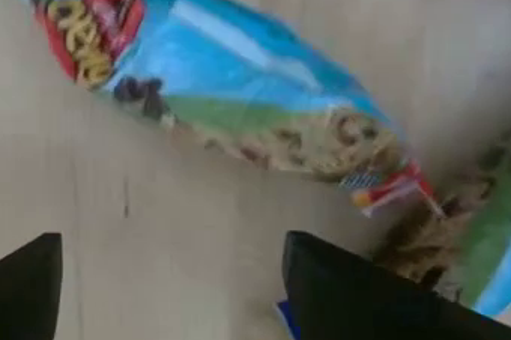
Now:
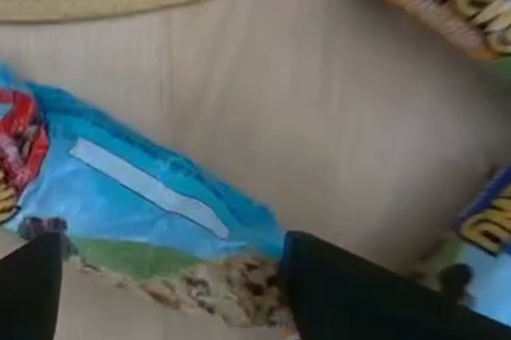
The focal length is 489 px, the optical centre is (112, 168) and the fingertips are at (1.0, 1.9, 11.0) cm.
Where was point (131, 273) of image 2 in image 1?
[224, 128]
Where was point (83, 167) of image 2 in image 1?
[180, 28]
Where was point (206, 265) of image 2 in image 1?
[300, 117]
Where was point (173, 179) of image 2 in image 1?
[268, 40]
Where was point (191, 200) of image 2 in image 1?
[286, 58]
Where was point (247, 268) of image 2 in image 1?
[340, 119]
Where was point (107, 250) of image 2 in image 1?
[201, 106]
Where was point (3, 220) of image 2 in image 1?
[99, 83]
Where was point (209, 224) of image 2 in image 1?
[304, 80]
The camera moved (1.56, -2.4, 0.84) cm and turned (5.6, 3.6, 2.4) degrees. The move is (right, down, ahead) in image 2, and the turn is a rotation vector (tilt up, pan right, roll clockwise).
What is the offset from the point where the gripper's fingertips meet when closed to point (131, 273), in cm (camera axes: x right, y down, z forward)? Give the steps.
Match in image 1: (224, 128)
Lens distortion: small
With the camera's turn undone = (224, 128) rotated by (-5.6, -3.6, -2.4) degrees = (191, 172)
Shift in y = 172 − 273 = -101 px
Pixels from centre = 172 − 168 = 4 px
Depth = (focal length × move down − pixels from centre × move ahead) ÷ shift = (489 × (-2.4) − 4 × 0.84) ÷ (-101) = (-1173.6 − 3.36) ÷ (-101) = -1176.96 ÷ (-101) = 11.7 cm
Right of the camera = (x − centre x) × depth ÷ focal length = (131 − 112) × 11.7 ÷ 489 = 0.5 cm
Down from the camera = (y − centre y) × depth ÷ focal length = (273 − 168) × 11.7 ÷ 489 = 2.5 cm
From the fingertips = (right, down, depth) − fingertips = (0.5, 2.5, 11.7) − (1.0, 1.9, 11.0) = (-0.5, 0.6, 0.7) cm
Between the fingers? yes
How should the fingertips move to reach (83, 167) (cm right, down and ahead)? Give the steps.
Match in image 1: (180, 28)
Lens distortion: small
With the camera's turn undone = (180, 28) rotated by (-5.6, -3.6, -2.4) degrees = (143, 77)
Shift in y = 77 − 167 = -90 px
Pixels from centre = 77 − 168 = -91 px
Depth = (focal length × move down − pixels from centre × move ahead) ÷ shift = (489 × (-2.4) − (-91) × 0.84) ÷ (-90) = (-1173.6 − (-76.44)) ÷ (-90) = -1097.16 ÷ (-90) = 12.2 cm
Right of the camera = (x − centre x) × depth ÷ focal length = (83 − 112) × 12.2 ÷ 489 = -0.7 cm
Down from the camera = (y − centre y) × depth ÷ focal length = (167 − 168) × 12.2 ÷ 489 = 0.0 cm
From the fingertips = (right, down, depth) − fingertips = (-0.7, 0.0, 12.2) − (1.0, 1.9, 11.0) = (-1.7, -1.9, 1.2) cm
Between the fingers? no
